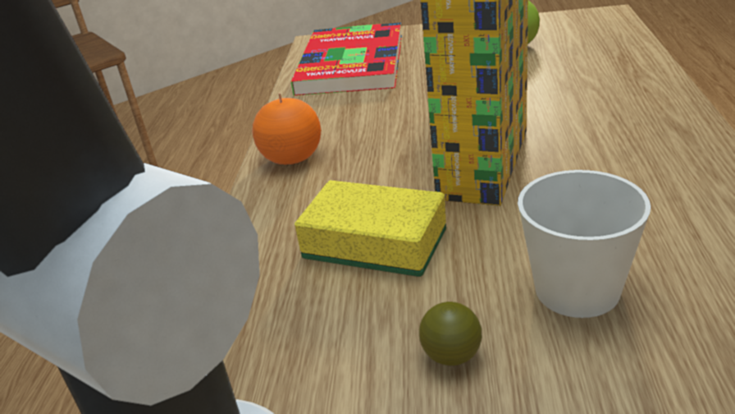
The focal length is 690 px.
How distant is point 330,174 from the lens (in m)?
0.712

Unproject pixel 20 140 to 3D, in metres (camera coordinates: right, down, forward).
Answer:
(-0.111, -0.021, 0.221)

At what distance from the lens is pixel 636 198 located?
1.587 ft

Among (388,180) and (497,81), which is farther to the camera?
(388,180)

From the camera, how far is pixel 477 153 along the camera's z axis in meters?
0.604

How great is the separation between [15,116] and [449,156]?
0.439 m

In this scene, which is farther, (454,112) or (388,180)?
(388,180)

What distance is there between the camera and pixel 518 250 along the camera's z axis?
1.868 feet

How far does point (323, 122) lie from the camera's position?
2.679 ft

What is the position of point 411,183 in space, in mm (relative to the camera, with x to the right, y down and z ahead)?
(43, -23, 678)

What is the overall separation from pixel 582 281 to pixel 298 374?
0.678 ft

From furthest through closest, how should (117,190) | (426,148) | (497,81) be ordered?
(426,148) → (497,81) → (117,190)

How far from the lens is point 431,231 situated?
1.852ft

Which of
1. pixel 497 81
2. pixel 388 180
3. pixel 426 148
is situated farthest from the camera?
pixel 426 148

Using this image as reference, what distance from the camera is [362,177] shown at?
2.291 feet

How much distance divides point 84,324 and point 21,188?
51 mm

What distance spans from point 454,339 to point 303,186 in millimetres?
299

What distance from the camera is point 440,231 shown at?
23.22 inches

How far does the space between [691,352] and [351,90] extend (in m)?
0.545

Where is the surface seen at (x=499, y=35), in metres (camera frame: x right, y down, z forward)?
(0.105, -0.135, 0.544)

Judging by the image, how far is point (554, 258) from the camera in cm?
46.6

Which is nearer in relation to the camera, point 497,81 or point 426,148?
point 497,81

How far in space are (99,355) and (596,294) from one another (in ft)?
1.134
